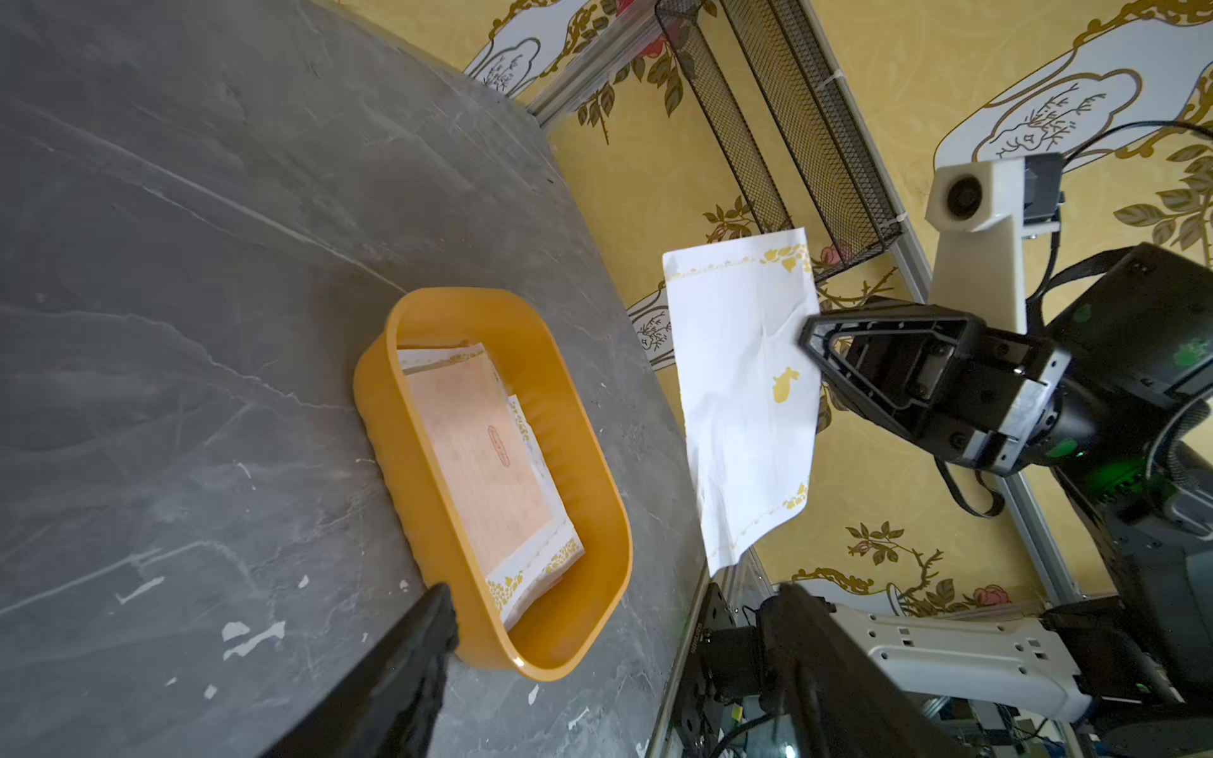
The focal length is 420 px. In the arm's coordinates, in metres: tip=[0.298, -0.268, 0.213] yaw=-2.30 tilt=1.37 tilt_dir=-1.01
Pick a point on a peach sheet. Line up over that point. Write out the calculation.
Peach sheet: at (484, 458)
Where the gripper would land: (237, 698)
Offset right in the image ≈ 0.083 m
Offset up in the image ≈ 0.145 m
Image right, in the arm's axes = (cos(yaw), sin(yaw)) = (cos(-2.30), sin(-2.30)) = (-0.666, -0.746)
Image up, in the arm's axes = (-sin(yaw), cos(yaw)) = (0.746, -0.666)
Move = offset right × image right + offset up × image up = 0.083 × (-0.666, -0.746) + 0.145 × (0.746, -0.666) = (0.053, -0.158) m
Goal = tip + move = (0.298, -0.268) + (0.053, -0.158) = (0.351, -0.426) m
Distance to move = √(0.053² + (-0.158)²) = 0.167 m
Lined up to begin with (within 0.02 m)? 0.167 ≥ 0.02, so no
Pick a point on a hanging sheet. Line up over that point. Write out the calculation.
Hanging sheet: at (741, 393)
Where the gripper would land: (237, 698)
Offset right in the image ≈ 0.073 m
Offset up in the image ≈ 0.097 m
Image right, in the arm's axes = (cos(yaw), sin(yaw)) = (cos(-2.30), sin(-2.30)) = (-0.666, -0.746)
Image up, in the arm's axes = (-sin(yaw), cos(yaw)) = (0.746, -0.666)
Move = offset right × image right + offset up × image up = 0.073 × (-0.666, -0.746) + 0.097 × (0.746, -0.666) = (0.024, -0.119) m
Goal = tip + move = (0.298, -0.268) + (0.024, -0.119) = (0.322, -0.387) m
Distance to move = √(0.024² + (-0.119)²) = 0.121 m
Lined up to begin with (within 0.02 m)? 0.121 ≥ 0.02, so no
